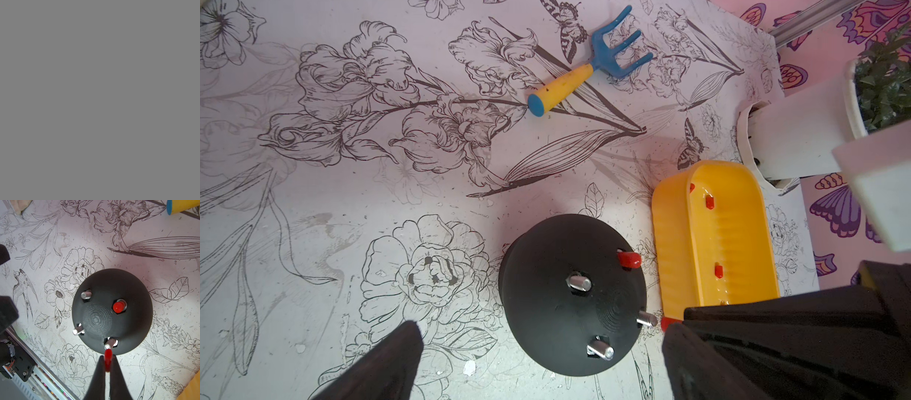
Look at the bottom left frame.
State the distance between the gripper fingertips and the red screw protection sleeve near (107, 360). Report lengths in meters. 0.009 meters
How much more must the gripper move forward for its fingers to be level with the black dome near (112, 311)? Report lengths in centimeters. 3.6 centimeters
